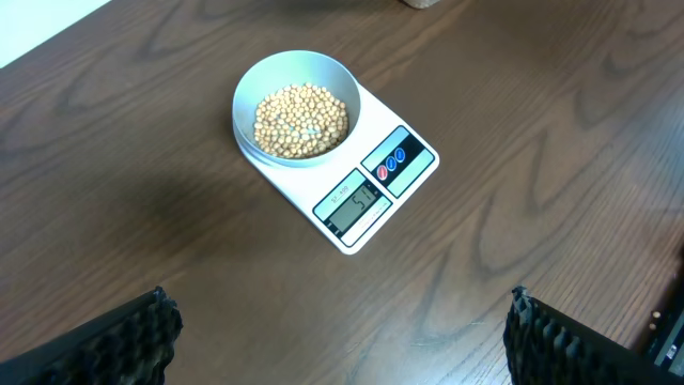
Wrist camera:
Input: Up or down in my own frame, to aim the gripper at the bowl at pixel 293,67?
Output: Up
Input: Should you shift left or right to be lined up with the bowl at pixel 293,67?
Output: Left
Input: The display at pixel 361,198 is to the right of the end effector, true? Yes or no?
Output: Yes
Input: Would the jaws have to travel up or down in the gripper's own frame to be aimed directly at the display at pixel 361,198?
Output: Down
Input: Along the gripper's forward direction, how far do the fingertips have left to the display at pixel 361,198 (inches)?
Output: 10.0 inches
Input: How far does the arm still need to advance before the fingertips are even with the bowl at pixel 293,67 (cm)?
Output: 31.0 centimeters
